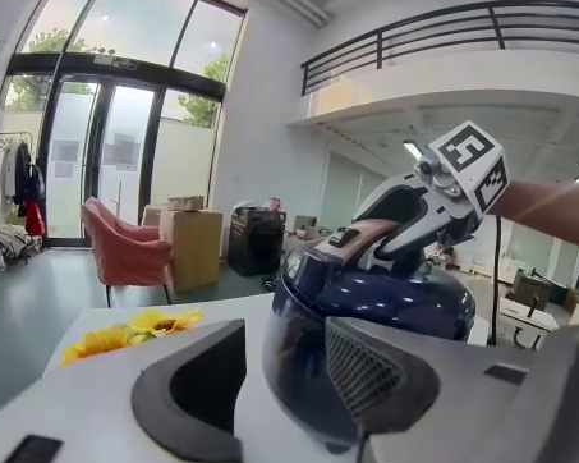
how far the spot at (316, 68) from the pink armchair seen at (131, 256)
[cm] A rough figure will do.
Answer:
About 407 centimetres
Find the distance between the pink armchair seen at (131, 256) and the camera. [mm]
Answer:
About 1168 millimetres
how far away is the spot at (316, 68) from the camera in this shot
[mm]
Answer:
About 2947 millimetres
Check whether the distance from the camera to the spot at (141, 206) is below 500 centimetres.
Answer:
Yep
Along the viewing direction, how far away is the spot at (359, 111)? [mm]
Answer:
About 2440 millimetres
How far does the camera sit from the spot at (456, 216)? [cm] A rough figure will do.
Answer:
About 17 centimetres
